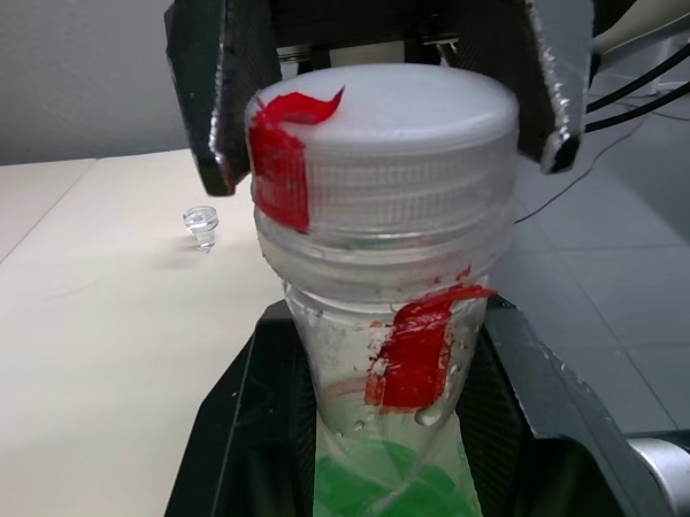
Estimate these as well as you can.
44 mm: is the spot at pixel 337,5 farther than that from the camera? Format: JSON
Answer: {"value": true}
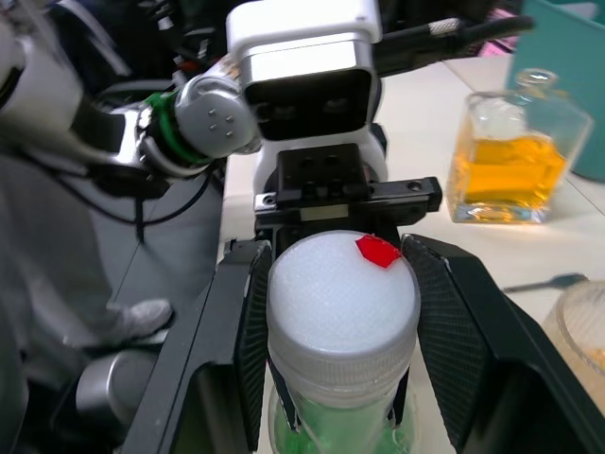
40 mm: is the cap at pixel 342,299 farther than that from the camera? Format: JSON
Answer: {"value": true}
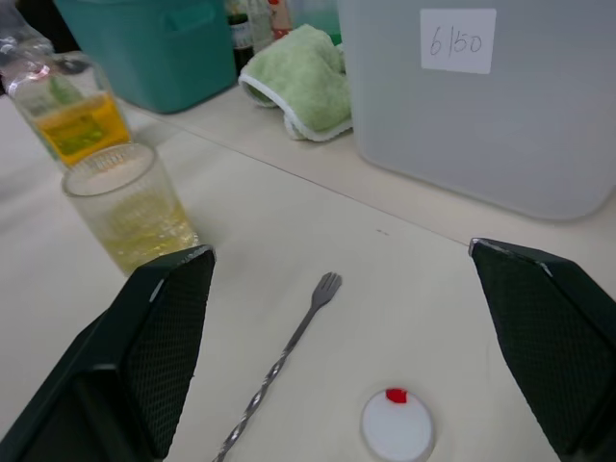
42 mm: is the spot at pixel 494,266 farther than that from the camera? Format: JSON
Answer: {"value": true}
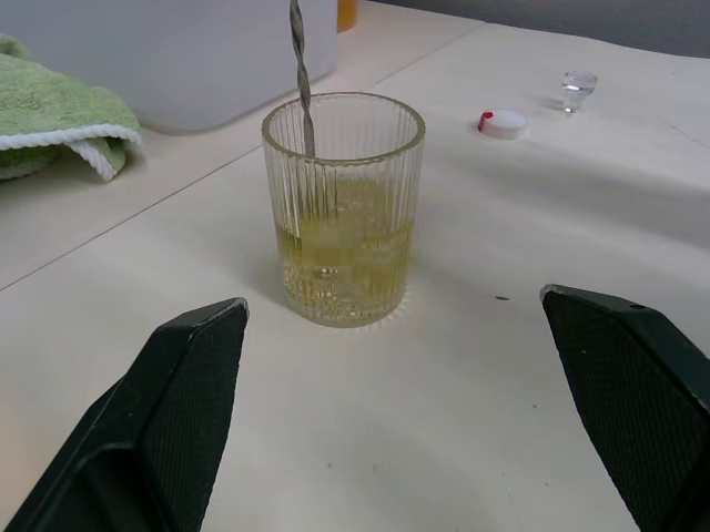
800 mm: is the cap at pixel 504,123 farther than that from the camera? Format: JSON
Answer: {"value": false}
